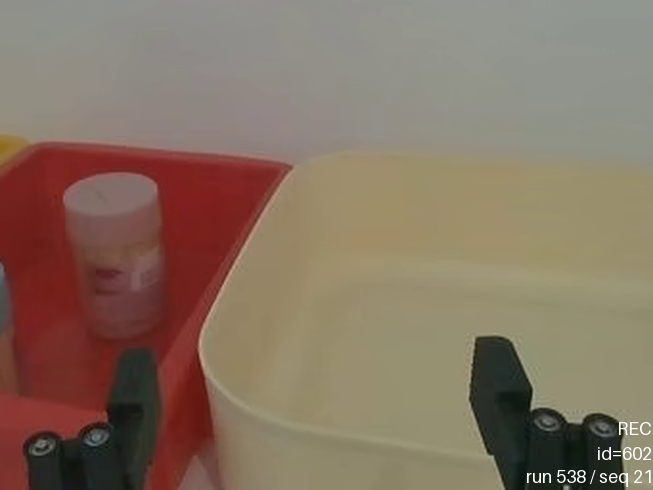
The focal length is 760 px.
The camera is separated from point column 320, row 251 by 46.1 centimeters.
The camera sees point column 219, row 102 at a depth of 51.5 centimeters.
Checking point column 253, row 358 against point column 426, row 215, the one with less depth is point column 253, row 358.
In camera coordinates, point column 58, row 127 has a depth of 54.3 centimeters.
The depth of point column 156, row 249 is 39.1 centimeters.
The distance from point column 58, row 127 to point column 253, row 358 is 27.7 centimeters.
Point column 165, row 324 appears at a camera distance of 41.4 centimeters.
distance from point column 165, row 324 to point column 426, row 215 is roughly 16.8 centimeters
